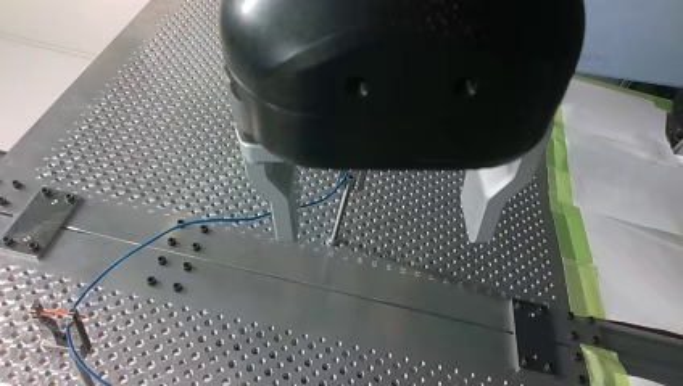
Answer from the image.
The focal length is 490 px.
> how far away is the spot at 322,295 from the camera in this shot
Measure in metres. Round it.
0.61 metres
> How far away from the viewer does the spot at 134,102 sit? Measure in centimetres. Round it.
77 centimetres
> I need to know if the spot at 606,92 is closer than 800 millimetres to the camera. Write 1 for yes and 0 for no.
0
